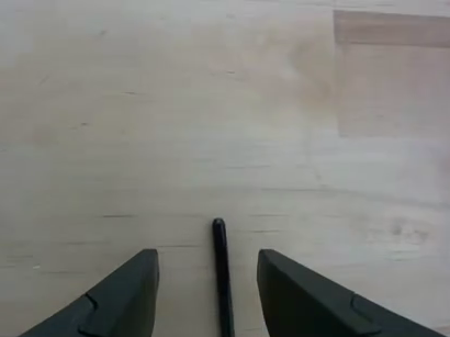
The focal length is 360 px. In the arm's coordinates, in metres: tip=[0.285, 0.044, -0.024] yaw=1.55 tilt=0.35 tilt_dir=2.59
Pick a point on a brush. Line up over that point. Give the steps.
Brush: pixel (222, 288)
Going straight down, the gripper lands at: (209, 262)
Error right in the picture ≈ 0.004 m
Error up in the picture ≈ -0.008 m
Picture right, in the arm's axes = (cos(yaw), sin(yaw)) = (cos(1.55), sin(1.55)) = (0.021, 1.000)
Picture up, in the arm's axes = (-sin(yaw), cos(yaw)) = (-1.000, 0.021)
Move = error right × picture right + error up × picture up = 0.004 × (0.021, 1.000) + (-0.008) × (-1.000, 0.021) = (0.008, 0.004) m
Goal = tip + move = (0.285, 0.044) + (0.008, 0.004) = (0.293, 0.048) m
Distance to move = √(0.008² + 0.004²) = 0.009 m
Lined up already (within 0.02 m)? 0.009 < 0.02, so yes
